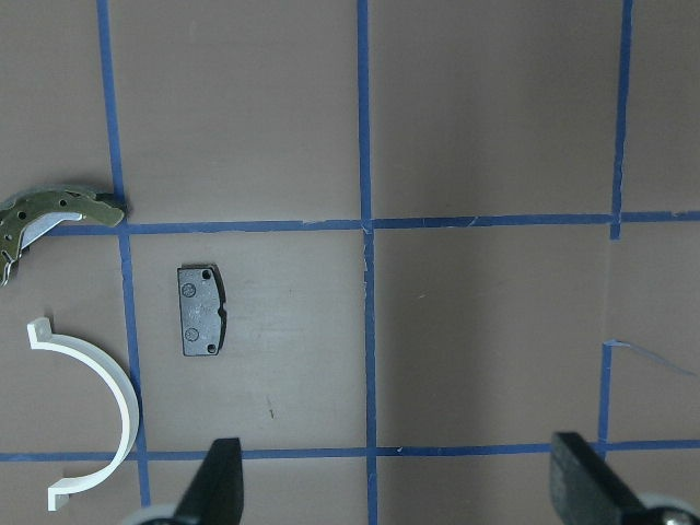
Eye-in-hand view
Q: Give the depth of the point at (103, 290) relative to the camera.
A: Somewhere near 0.501 metres.
Q: does the shoe at (49, 213) exceed 0.8 metres in distance from the camera
Reply YES or NO.
A: NO
Q: So how far is the point at (103, 290) from the point at (210, 501)?
A: Estimated: 0.443 metres.
Q: what depth is the point at (677, 66) at
A: Looks like 0.469 metres.
